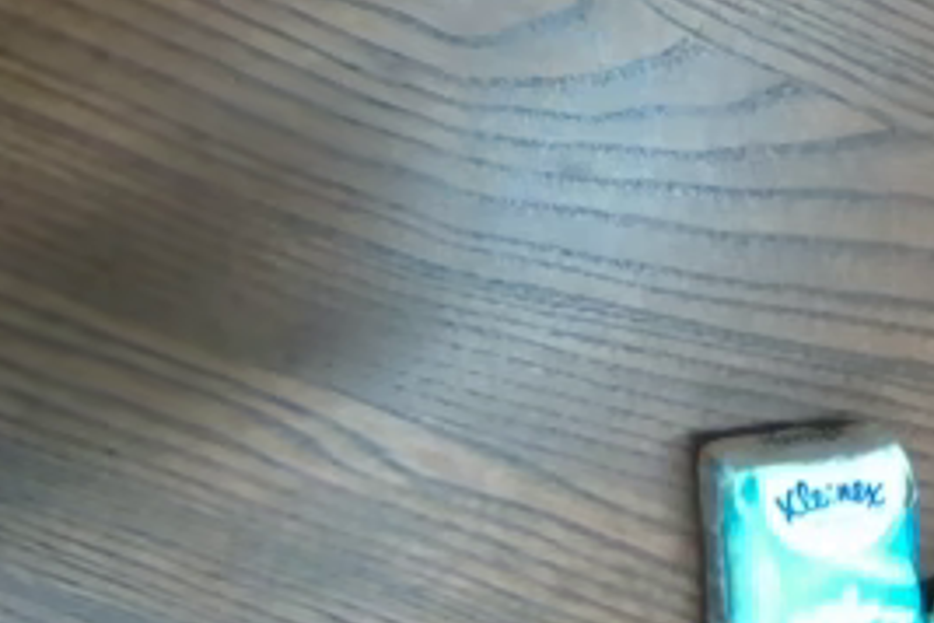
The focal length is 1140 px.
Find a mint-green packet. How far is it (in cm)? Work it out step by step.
Location: (806, 488)
Opposite edges: (709, 592), (919, 580)
Size in the image = sqrt((919 - 709)**2 + (592 - 580)**2) = 210 px
True size ~ 5.2 cm
Distance = focal length * true size / size in the image = 1140 * 5.2 / 210 = 28.2 cm
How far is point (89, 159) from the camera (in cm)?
28.3
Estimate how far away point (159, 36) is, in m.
0.284
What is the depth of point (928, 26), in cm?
31.2
